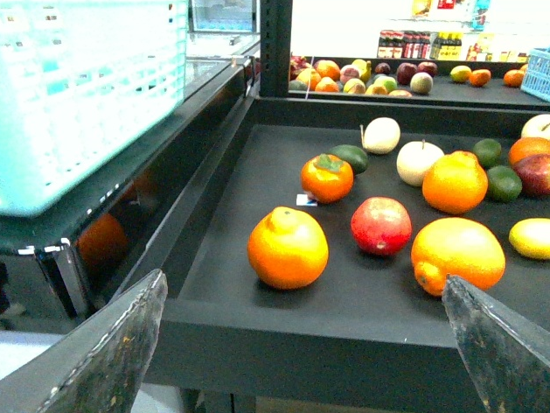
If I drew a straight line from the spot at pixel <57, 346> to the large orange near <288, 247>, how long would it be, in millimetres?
321mm
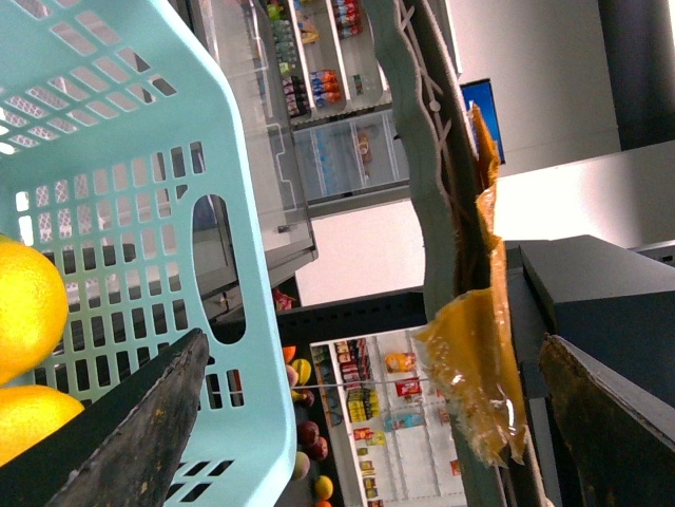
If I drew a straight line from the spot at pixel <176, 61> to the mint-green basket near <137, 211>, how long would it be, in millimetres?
111mm
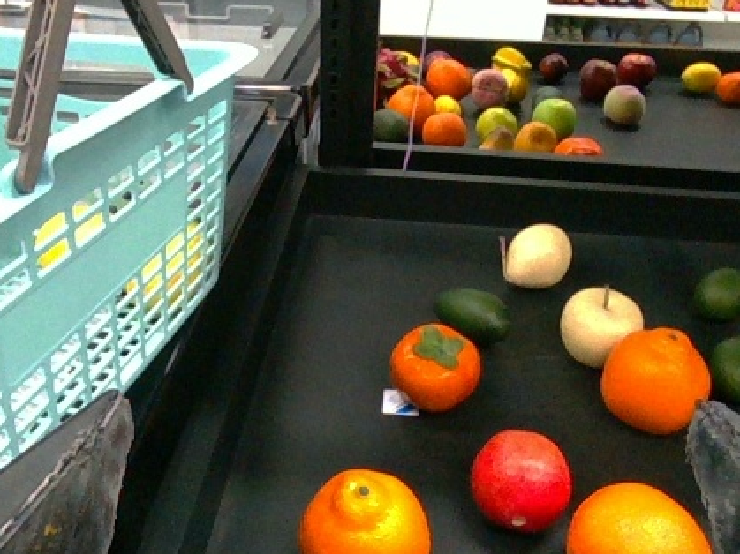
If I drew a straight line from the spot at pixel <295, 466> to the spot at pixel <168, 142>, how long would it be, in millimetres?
331mm
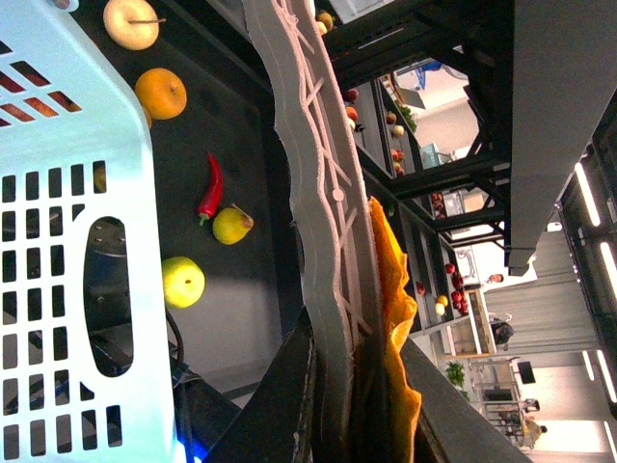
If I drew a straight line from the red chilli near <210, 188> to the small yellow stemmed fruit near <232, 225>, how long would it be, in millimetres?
88mm
